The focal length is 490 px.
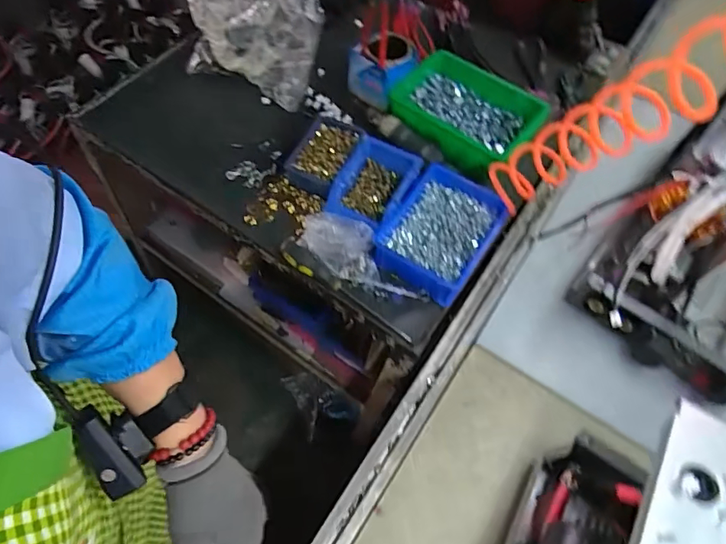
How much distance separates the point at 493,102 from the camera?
0.975m

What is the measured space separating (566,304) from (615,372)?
0.117 m

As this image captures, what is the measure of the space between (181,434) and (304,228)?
19.42 inches

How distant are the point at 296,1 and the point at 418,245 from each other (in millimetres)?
498

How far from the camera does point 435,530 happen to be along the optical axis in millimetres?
629

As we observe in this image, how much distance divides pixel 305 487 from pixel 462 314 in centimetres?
70.8

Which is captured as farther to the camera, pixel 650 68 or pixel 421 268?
pixel 421 268

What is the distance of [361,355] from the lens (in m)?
1.042

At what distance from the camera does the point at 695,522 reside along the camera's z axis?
1.376 feet

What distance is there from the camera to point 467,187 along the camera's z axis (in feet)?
2.744

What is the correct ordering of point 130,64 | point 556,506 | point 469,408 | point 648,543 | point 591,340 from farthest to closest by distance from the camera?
point 130,64, point 591,340, point 469,408, point 556,506, point 648,543

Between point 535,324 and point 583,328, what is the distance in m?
0.067

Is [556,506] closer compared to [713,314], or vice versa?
[556,506]

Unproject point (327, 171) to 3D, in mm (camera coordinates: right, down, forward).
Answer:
(-62, -173, 839)

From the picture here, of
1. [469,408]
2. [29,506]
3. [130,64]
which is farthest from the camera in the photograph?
[130,64]

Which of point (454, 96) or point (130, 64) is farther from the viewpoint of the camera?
point (130, 64)

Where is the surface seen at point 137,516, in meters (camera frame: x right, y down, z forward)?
(-0.240, 0.259, 0.506)

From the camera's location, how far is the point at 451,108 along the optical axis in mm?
972

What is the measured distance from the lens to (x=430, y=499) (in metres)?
0.648

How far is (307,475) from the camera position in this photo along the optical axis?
49.43 inches

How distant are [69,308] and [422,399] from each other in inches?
20.21

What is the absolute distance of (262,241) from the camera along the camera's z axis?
810 mm

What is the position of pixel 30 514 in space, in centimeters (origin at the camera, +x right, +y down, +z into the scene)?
(-14.5, 10.6, 20.4)
